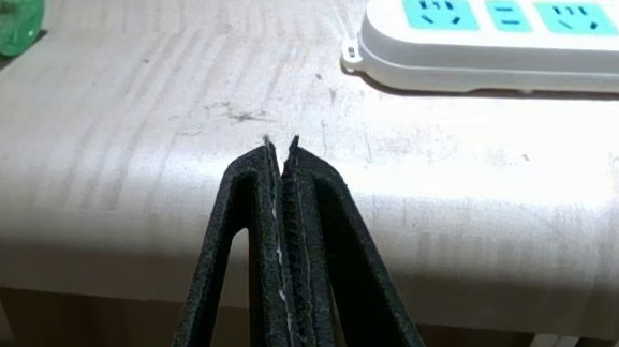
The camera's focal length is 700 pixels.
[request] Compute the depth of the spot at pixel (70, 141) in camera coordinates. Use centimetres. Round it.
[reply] The spot at pixel (70, 141) appears at a camera distance of 32 centimetres.
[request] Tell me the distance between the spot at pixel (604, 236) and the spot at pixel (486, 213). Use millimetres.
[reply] From the spot at pixel (604, 236) to the spot at pixel (486, 213) it is 49 millimetres.
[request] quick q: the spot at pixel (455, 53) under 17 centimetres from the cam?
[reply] Nope.
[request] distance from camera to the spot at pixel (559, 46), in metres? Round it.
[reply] The spot at pixel (559, 46) is at a depth of 0.35 metres.
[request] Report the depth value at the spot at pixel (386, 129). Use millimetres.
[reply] Looking through the camera, the spot at pixel (386, 129) is about 339 millimetres away.
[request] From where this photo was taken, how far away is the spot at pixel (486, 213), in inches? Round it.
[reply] The camera sees the spot at pixel (486, 213) at a depth of 12 inches.
